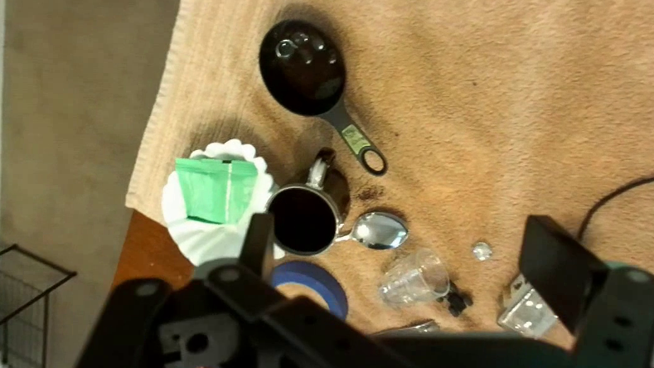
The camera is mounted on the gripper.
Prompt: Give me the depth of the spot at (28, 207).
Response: 5.8 feet

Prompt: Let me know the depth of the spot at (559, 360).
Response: 0.3 feet

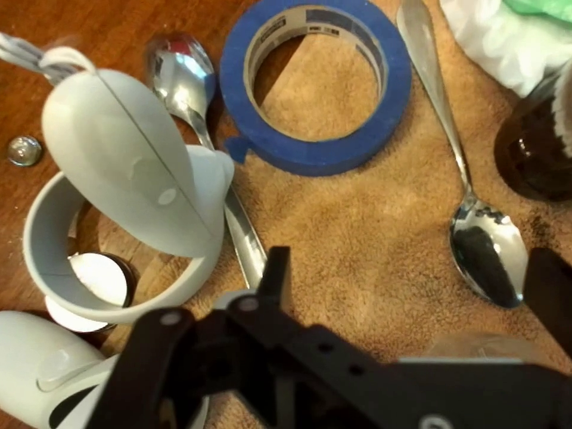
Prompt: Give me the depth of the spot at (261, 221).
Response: 0.9 feet

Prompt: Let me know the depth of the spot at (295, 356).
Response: 0.3 feet

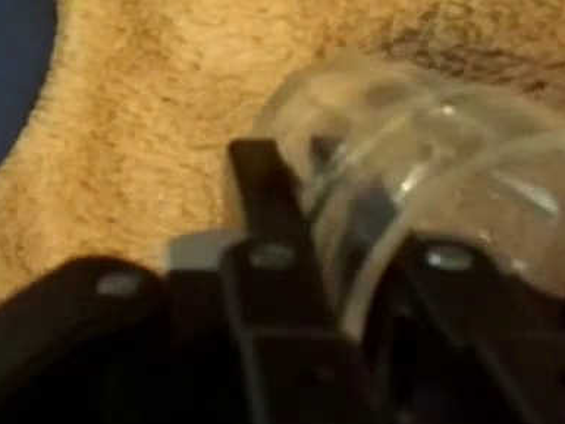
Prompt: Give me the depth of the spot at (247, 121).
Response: 0.7 feet

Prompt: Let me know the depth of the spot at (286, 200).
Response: 0.5 feet

